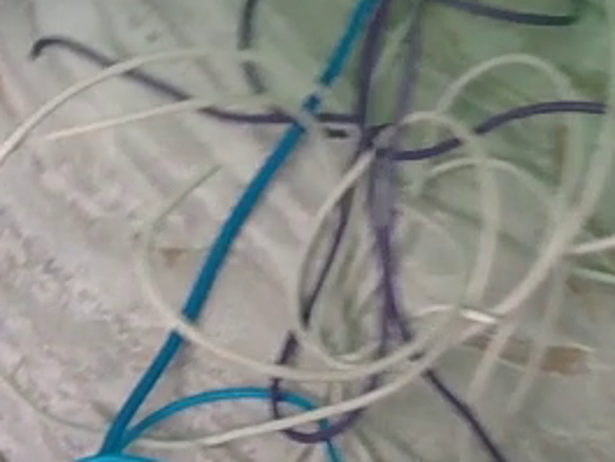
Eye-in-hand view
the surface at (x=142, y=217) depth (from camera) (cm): 20.0
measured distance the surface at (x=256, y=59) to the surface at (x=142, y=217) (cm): 4.3
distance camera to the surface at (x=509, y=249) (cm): 18.5
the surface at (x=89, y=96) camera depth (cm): 21.1
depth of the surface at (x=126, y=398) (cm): 18.7
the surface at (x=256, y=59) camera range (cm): 20.7
